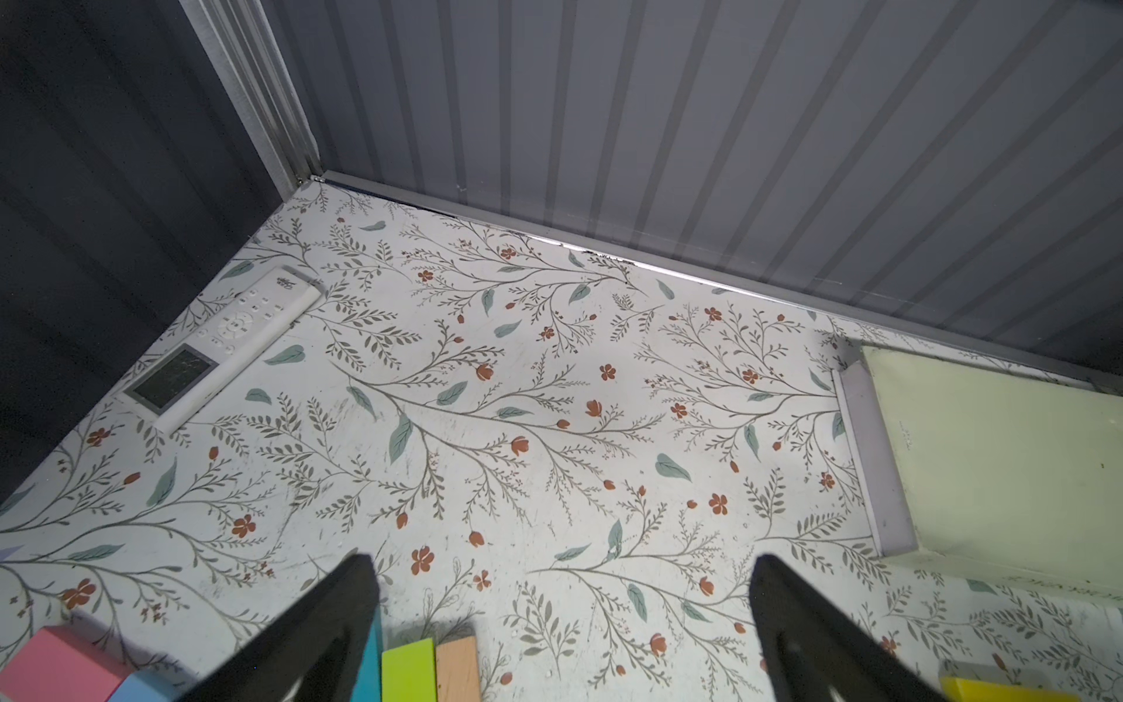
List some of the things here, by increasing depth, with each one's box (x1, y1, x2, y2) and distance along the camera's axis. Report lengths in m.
1. green block: [382, 639, 437, 702], 0.238 m
2. tan wooden block: [436, 636, 481, 702], 0.240 m
3. white power strip: [118, 267, 321, 433], 0.310 m

